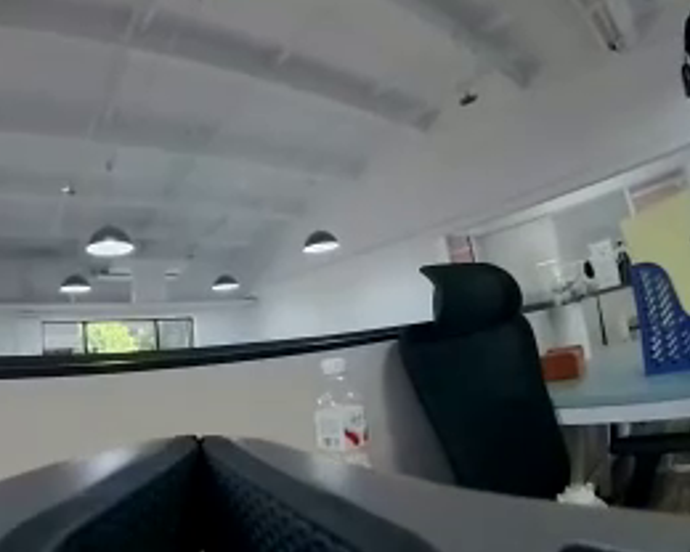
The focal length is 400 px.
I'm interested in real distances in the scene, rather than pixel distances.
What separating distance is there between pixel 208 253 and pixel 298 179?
202.4 centimetres

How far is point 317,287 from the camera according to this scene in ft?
21.273

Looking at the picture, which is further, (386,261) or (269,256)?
(269,256)

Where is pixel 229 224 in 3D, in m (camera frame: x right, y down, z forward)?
(-1.883, -0.863, 6.441)

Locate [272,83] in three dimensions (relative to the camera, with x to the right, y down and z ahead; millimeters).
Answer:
(-643, -1939, 3744)

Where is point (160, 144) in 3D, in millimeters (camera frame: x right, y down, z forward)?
(-2065, -1548, 4125)

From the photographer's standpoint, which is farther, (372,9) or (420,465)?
(372,9)

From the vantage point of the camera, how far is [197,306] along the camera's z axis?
6.208 m

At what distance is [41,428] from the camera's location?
0.411 m

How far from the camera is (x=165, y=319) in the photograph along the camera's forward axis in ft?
19.176

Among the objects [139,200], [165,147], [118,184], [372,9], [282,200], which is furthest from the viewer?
[282,200]

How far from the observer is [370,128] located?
17.440 feet

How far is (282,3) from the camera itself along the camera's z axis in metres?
2.985

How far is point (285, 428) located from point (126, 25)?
3.486 m

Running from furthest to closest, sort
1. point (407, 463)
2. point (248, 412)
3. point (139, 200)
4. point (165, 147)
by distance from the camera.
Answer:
1. point (139, 200)
2. point (165, 147)
3. point (407, 463)
4. point (248, 412)

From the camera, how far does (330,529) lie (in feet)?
0.224

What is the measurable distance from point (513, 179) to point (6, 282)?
23.135 ft

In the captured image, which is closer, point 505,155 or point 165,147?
point 165,147

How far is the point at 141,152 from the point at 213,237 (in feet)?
7.979

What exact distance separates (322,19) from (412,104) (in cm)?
214.6

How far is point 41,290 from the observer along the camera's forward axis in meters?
4.695

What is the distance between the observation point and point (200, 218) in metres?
6.187

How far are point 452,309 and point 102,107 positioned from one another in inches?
157.66
